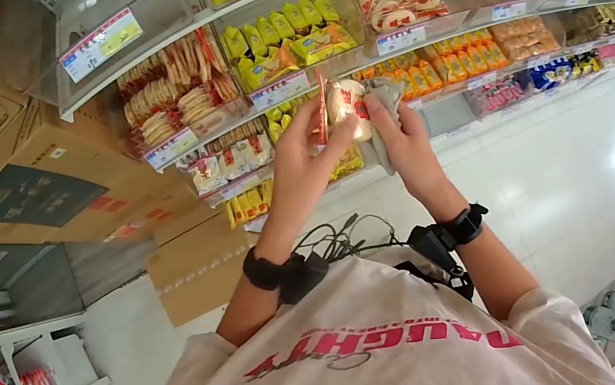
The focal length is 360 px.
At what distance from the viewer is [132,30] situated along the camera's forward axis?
1.129 feet

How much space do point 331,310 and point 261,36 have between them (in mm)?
547

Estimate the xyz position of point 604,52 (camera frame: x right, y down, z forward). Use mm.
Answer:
(1317, -716, 1109)

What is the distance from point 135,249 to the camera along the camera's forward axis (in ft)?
5.624

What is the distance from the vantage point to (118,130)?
641mm

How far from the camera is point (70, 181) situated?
1.985ft

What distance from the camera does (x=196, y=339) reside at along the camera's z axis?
40.5 centimetres

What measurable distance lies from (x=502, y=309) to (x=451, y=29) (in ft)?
1.931

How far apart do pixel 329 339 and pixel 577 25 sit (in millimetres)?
1468

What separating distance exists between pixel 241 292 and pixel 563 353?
0.375 m

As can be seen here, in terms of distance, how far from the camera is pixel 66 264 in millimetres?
1771

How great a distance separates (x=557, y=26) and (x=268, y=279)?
1.182 m

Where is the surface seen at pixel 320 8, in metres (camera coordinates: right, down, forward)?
(0.016, -0.385, 0.668)

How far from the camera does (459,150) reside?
1.620 metres

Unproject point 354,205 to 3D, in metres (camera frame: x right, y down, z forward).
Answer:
(0.211, 0.059, 1.590)

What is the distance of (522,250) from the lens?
1659 mm

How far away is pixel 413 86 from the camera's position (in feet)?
2.988

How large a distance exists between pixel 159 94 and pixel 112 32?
0.329m
